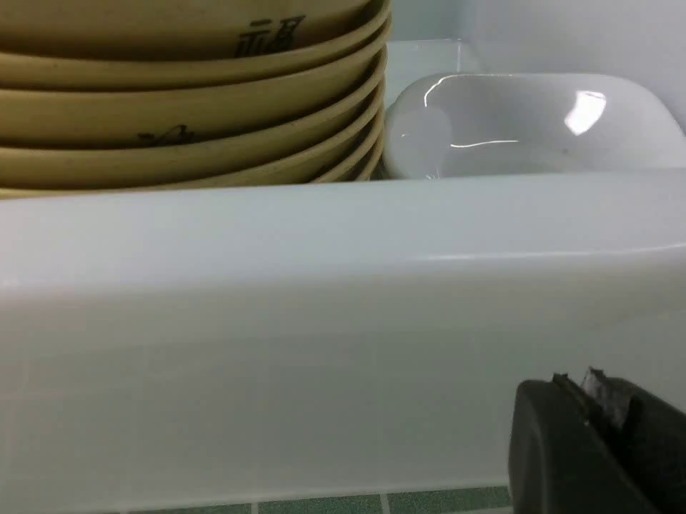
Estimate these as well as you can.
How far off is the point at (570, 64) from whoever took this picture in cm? about 40.2 centimeters
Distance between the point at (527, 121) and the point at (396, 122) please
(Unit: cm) about 6.7 centimeters
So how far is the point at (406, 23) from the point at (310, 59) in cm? about 40.2 centimeters
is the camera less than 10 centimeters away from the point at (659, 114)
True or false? false
